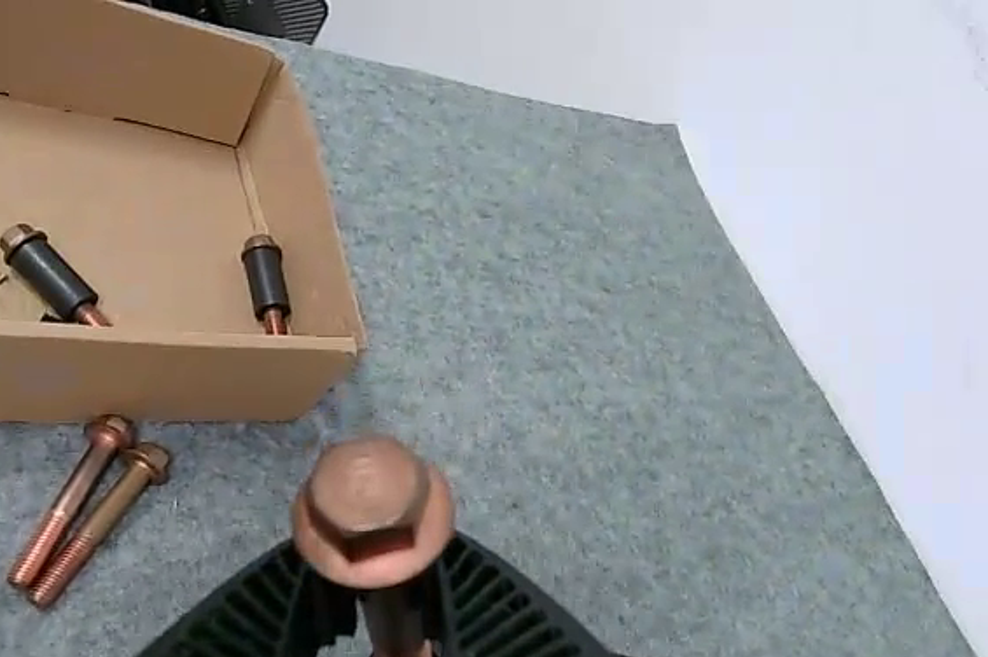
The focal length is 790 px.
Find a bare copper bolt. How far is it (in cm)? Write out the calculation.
Position in the image: (146, 462)
Edges: (28, 593), (161, 447)
Span in the image = √((161 − 28)² + (593 − 447)²) = 197 px
Real span ≈ 7.8 cm
Depth = focal length × real span / span in the image = 790 × 7.8 / 197 = 31.3 cm
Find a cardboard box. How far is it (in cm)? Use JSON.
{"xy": [135, 131], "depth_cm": 43.6}
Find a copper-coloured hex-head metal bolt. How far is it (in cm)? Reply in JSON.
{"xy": [371, 511], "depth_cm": 10.9}
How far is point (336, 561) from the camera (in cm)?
11.2
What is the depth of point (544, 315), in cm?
54.2
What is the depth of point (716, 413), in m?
0.56
